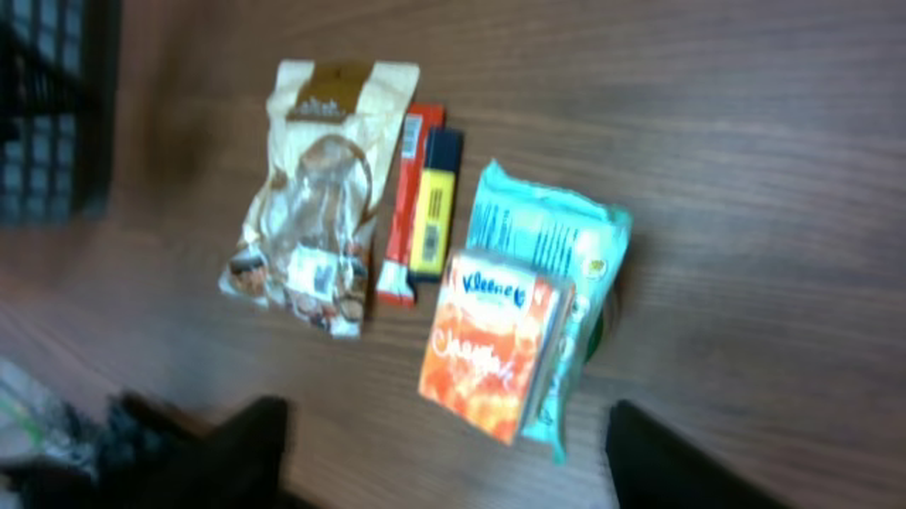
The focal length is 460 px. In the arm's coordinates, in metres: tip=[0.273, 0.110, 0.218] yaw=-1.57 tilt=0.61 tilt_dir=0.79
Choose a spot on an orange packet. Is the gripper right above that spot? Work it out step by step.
Orange packet: pixel (504, 304)
Going straight down, the gripper lands at: (566, 331)
Offset right in the image ≈ -0.022 m
Offset up in the image ≈ 0.012 m
Image right, in the arm's axes = (cos(yaw), sin(yaw)) = (cos(-1.57), sin(-1.57)) = (0.001, -1.000)
Image up, in the arm's axes = (-sin(yaw), cos(yaw)) = (1.000, 0.001)
Move = offset right × image right + offset up × image up = -0.022 × (0.001, -1.000) + 0.012 × (1.000, 0.001) = (0.012, 0.022) m
New position = tip + move = (0.273, 0.110) + (0.012, 0.022) = (0.285, 0.132) m
Distance to move = √(0.012² + 0.022²) = 0.025 m
Lined up (within 0.02 m)? 0.025 ≥ 0.02, so no
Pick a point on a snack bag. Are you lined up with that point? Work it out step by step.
Snack bag: pixel (297, 269)
Going straight down, the gripper lands at: (566, 331)
Offset right in the image ≈ -0.240 m
Offset up in the image ≈ 0.015 m
Image right, in the arm's axes = (cos(yaw), sin(yaw)) = (cos(-1.57), sin(-1.57)) = (0.001, -1.000)
Image up, in the arm's axes = (-sin(yaw), cos(yaw)) = (1.000, 0.001)
Move = offset right × image right + offset up × image up = -0.240 × (0.001, -1.000) + 0.015 × (1.000, 0.001) = (0.015, 0.240) m
New position = tip + move = (0.273, 0.110) + (0.015, 0.240) = (0.288, 0.350) m
Distance to move = √(0.015² + 0.240²) = 0.240 m
Lined up (within 0.02 m)? 0.240 ≥ 0.02, so no
